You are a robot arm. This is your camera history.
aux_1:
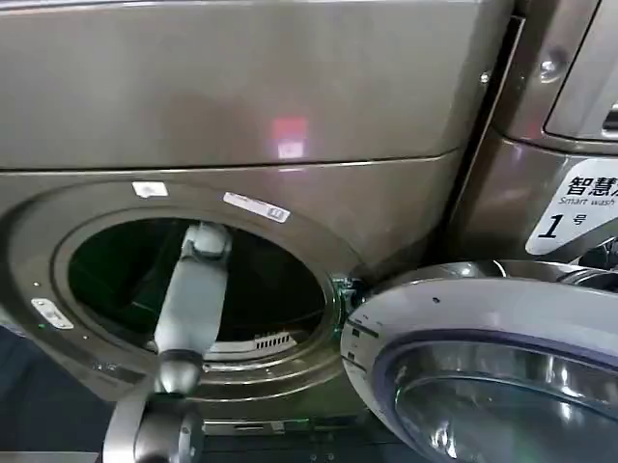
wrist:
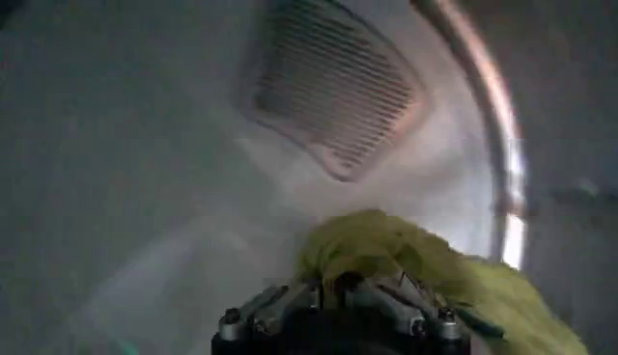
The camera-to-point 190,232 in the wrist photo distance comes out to 20 centimetres.
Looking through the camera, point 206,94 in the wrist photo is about 20 centimetres away.
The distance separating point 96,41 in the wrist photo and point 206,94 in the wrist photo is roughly 6 centimetres.
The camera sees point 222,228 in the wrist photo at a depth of 20 centimetres.
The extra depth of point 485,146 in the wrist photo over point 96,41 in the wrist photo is 3 centimetres.
